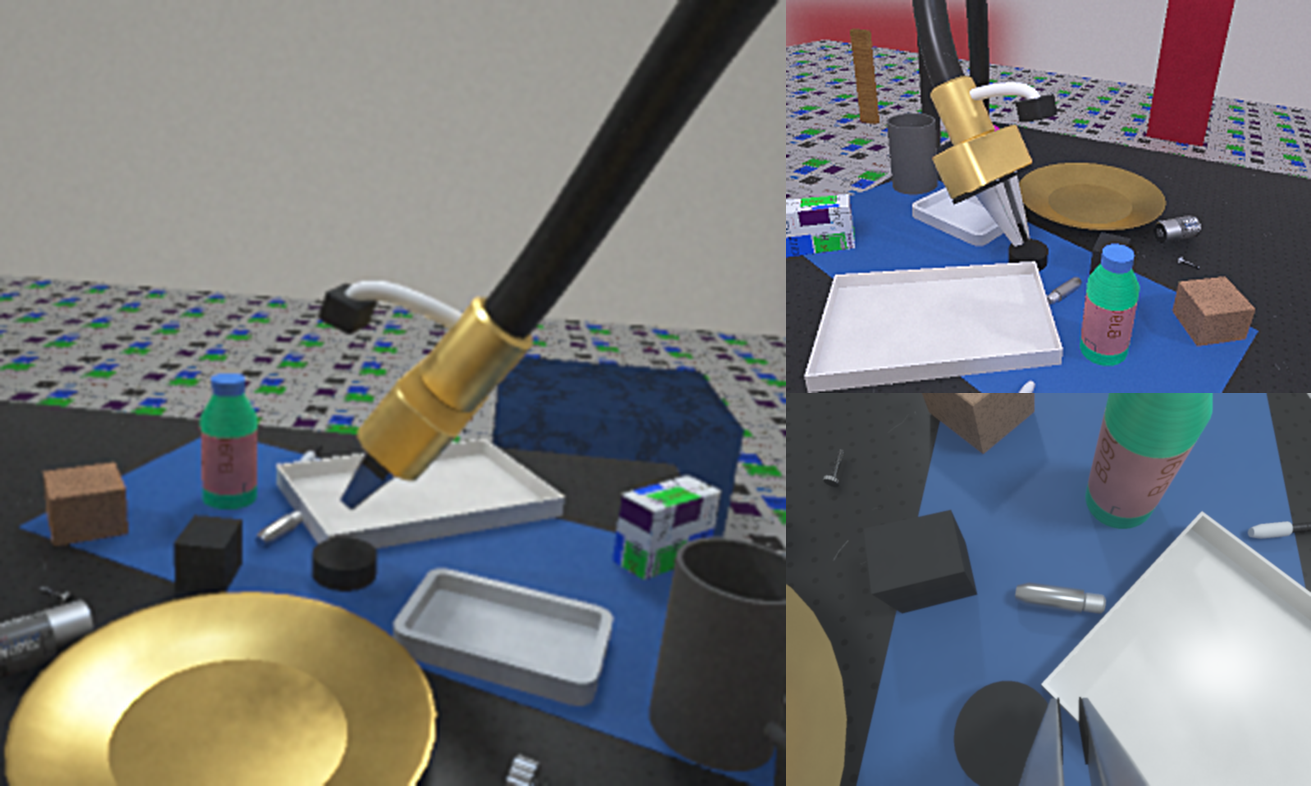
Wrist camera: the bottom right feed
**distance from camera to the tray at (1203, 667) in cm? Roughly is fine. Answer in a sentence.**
The camera sees the tray at (1203, 667) at a depth of 20cm.

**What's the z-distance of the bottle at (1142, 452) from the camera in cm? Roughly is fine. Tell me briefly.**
The depth of the bottle at (1142, 452) is 16cm.

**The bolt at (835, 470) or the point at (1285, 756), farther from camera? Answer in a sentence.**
As for the bolt at (835, 470) and the point at (1285, 756), the farther away is the bolt at (835, 470).

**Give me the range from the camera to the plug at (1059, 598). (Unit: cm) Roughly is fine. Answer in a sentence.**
The camera sees the plug at (1059, 598) at a depth of 20cm.

